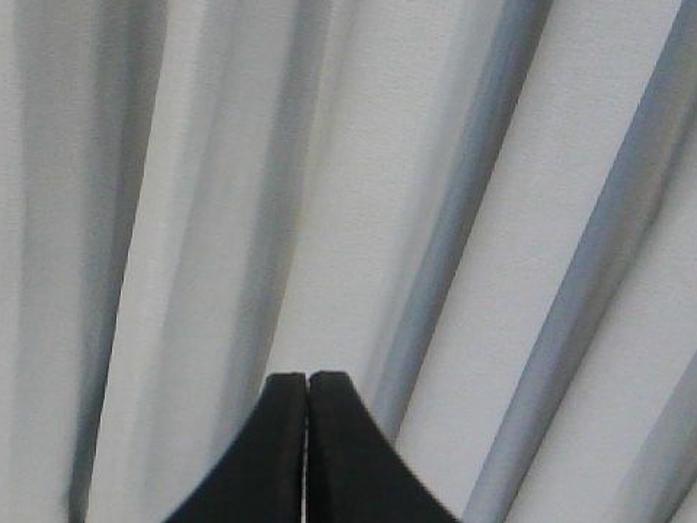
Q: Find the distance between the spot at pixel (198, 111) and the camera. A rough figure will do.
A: About 17 inches from the camera.
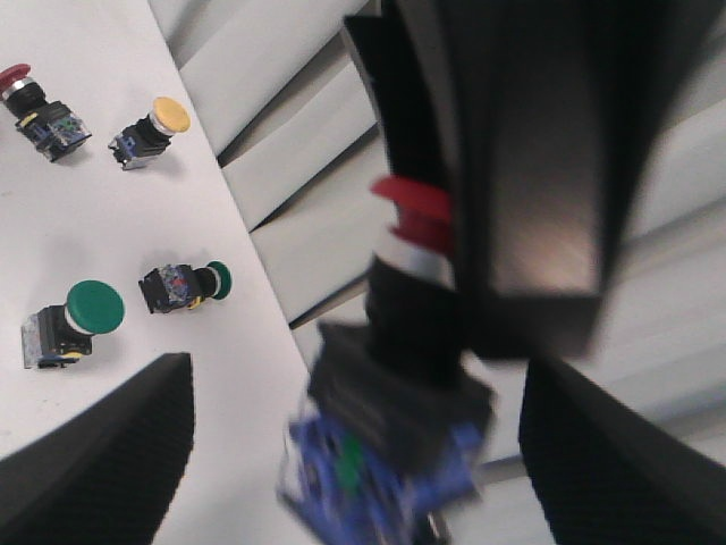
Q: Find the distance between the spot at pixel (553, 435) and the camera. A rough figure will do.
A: About 4 inches from the camera.
